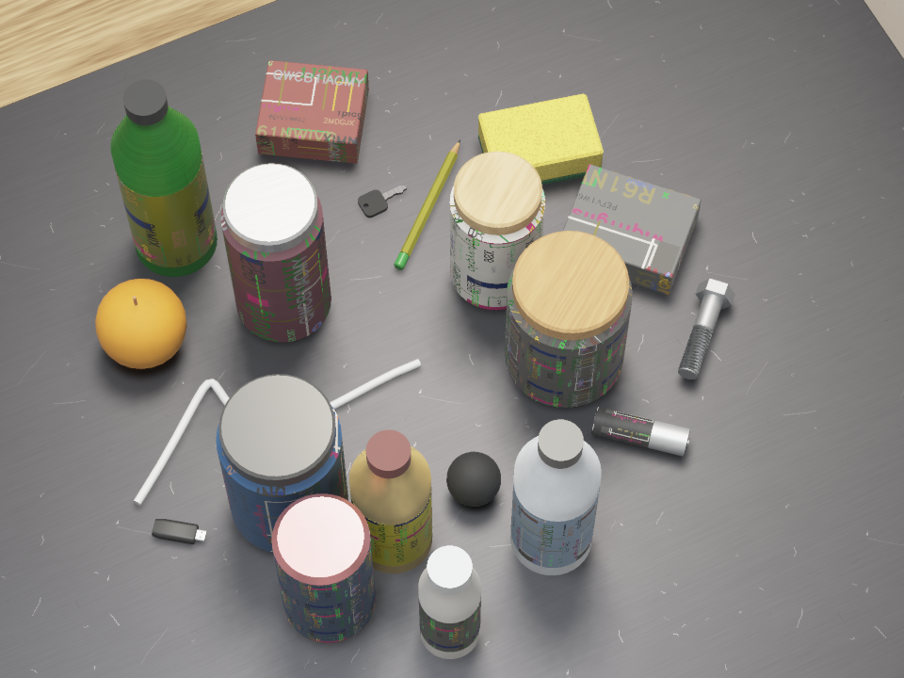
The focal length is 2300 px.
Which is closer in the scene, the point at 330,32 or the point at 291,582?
the point at 291,582

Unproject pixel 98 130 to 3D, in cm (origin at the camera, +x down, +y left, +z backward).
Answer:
(-16.6, 28.1, -182.3)

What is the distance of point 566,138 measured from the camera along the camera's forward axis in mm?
1781

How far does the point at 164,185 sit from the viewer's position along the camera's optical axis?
5.389 ft

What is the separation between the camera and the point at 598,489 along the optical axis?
156.1 cm

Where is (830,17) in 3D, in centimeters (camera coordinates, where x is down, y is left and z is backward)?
(-26.2, -30.8, -187.2)

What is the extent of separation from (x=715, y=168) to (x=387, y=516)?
1.431 ft

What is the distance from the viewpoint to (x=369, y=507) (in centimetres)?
155.6

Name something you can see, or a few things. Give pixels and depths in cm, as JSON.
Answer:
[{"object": "bottle", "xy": [555, 499], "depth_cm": 154.0}, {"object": "plug", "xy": [177, 531], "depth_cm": 165.9}]

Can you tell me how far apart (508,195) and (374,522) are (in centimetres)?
25.8

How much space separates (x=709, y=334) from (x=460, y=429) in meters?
0.201

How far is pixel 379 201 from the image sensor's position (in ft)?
5.869

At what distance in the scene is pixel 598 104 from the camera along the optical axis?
183.4 cm

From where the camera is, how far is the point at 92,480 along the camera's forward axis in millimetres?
1686

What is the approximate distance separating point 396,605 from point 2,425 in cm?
32.8

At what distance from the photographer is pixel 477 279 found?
5.596 ft

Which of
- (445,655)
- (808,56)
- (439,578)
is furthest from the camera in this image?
(808,56)

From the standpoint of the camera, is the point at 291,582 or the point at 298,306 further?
the point at 298,306
